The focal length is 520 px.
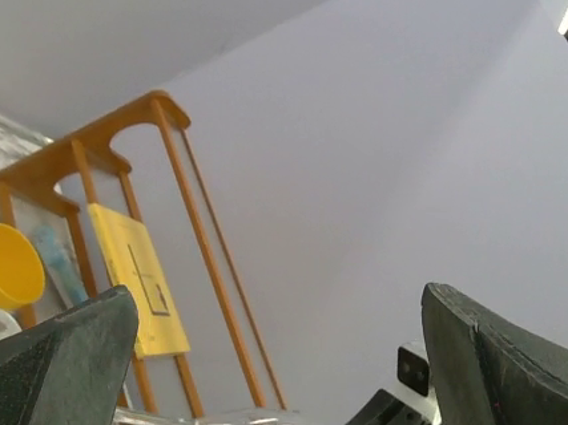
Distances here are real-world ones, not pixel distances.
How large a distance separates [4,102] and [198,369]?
1.875 ft

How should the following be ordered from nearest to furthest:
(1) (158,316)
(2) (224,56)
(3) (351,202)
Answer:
(1) (158,316)
(3) (351,202)
(2) (224,56)

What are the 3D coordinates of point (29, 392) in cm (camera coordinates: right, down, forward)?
(-4.4, 3.1, 9.1)

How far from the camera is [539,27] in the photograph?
2.870 feet

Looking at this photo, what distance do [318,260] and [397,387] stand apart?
0.415 metres

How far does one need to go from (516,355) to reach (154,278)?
0.726 metres

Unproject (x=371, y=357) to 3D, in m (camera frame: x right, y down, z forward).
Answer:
(0.144, 0.239, 0.842)

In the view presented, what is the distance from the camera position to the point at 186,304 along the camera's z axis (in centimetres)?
94.8

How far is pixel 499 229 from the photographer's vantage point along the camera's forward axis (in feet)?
2.696

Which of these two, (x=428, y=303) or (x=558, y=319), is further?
(x=558, y=319)

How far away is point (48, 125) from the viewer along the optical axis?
1.021 meters

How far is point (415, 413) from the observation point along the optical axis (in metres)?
0.449

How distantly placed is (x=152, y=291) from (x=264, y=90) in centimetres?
44.8

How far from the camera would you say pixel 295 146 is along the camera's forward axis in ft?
3.136

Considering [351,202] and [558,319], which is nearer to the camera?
[558,319]

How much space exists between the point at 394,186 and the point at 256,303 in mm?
315

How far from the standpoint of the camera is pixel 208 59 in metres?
1.022

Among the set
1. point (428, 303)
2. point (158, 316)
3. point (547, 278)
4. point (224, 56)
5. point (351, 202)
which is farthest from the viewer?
point (224, 56)

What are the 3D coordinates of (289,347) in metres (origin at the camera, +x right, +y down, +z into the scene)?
(0.010, 0.231, 0.884)

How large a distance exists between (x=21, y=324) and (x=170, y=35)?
53.0 centimetres

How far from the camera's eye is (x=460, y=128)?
0.876m

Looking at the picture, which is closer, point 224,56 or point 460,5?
point 460,5

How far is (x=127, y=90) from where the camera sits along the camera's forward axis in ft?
3.349
